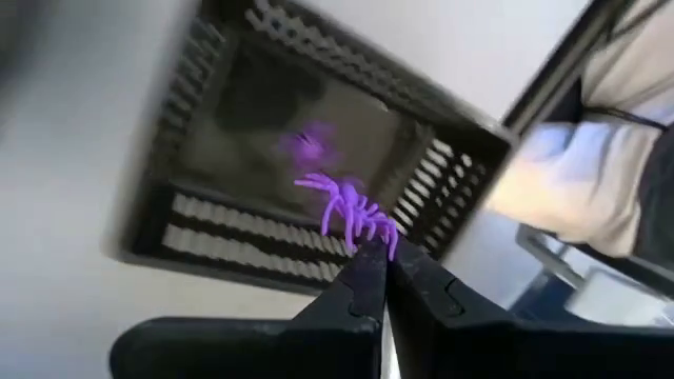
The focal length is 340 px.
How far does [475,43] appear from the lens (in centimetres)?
19.5

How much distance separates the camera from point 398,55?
18.3 centimetres

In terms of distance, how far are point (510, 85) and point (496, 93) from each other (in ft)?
0.03

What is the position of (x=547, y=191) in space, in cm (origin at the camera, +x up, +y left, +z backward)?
(0.3, -33.4, -54.7)

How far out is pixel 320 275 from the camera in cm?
18.9

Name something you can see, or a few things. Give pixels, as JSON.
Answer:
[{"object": "small purple plastic spider", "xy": [353, 214]}, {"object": "black rectangular mesh tray", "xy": [220, 247]}]

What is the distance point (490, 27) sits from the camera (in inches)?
7.62

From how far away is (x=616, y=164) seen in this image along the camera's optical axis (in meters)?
0.54

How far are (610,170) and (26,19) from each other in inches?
27.10

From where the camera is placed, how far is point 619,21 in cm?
22.2

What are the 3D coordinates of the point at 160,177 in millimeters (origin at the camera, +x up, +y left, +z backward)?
(7, 87, -163)

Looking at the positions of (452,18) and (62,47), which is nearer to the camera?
(62,47)

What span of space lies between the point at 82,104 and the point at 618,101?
761 mm

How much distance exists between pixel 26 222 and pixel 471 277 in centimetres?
150.0

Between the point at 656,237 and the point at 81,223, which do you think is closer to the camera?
the point at 81,223

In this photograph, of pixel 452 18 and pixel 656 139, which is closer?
pixel 452 18

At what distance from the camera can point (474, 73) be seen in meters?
0.20

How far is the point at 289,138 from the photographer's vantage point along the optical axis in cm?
18.0
